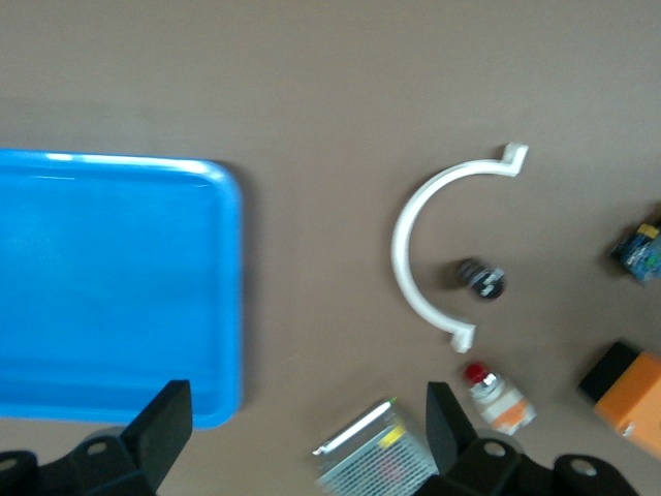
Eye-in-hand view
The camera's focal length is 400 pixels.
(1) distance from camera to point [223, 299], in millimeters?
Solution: 380 mm from the camera.
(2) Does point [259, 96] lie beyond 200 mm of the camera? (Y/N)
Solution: Y
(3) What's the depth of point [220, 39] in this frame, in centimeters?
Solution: It's roughly 34.8 cm from the lens.
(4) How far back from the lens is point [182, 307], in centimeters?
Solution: Point [182, 307] sits about 40.2 cm away.
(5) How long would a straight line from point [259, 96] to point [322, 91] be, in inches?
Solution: Best guess: 2.2 in.
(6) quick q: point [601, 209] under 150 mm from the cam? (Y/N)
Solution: N
